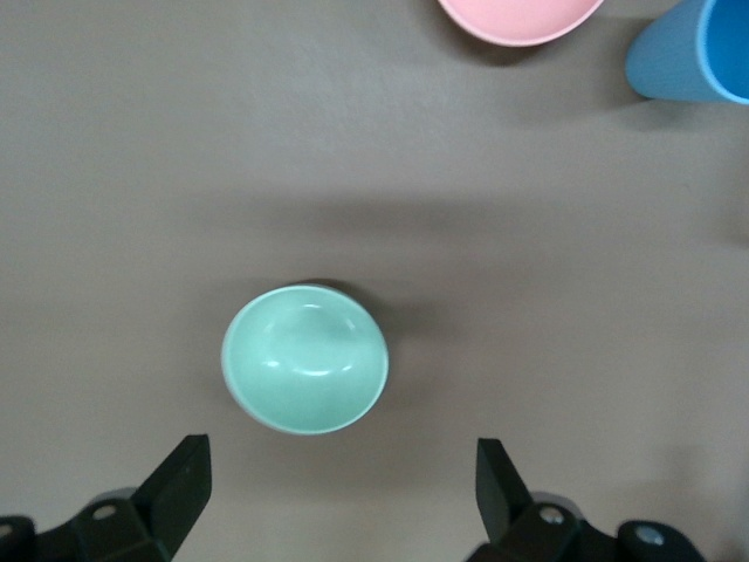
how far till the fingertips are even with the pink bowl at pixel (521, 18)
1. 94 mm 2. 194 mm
2
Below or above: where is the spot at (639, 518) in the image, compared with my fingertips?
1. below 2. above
1
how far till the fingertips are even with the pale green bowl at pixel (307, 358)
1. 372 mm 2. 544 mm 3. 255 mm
3
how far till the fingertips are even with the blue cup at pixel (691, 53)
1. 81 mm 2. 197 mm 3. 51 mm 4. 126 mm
4
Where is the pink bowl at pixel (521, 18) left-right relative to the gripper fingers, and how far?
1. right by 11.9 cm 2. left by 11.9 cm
1
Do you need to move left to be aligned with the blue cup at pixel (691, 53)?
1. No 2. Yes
1
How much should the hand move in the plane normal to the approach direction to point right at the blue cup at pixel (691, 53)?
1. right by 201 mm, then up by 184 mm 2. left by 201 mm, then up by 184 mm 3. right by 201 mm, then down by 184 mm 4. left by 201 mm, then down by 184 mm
1
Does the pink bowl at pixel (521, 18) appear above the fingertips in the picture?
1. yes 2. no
1
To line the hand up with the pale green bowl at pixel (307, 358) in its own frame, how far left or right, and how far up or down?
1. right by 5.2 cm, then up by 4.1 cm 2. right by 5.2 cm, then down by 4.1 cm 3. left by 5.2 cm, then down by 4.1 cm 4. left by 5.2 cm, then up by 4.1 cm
3
